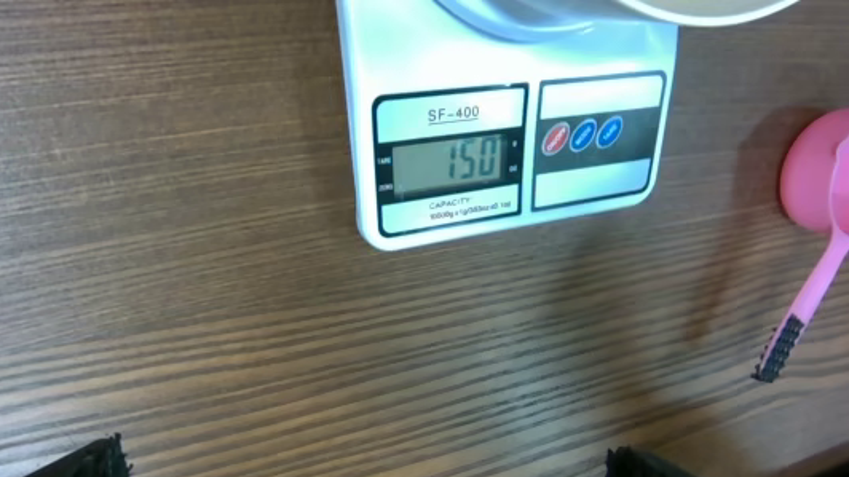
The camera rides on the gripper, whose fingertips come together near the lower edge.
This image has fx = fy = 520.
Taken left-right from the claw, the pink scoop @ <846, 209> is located 10.7 inches right.
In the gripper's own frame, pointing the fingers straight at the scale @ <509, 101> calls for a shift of 2.0 inches right and 1.9 inches up.
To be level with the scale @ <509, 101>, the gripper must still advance 5.9 inches.
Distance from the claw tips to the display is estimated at 5.7 inches.
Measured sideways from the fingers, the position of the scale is 2.0 inches right.
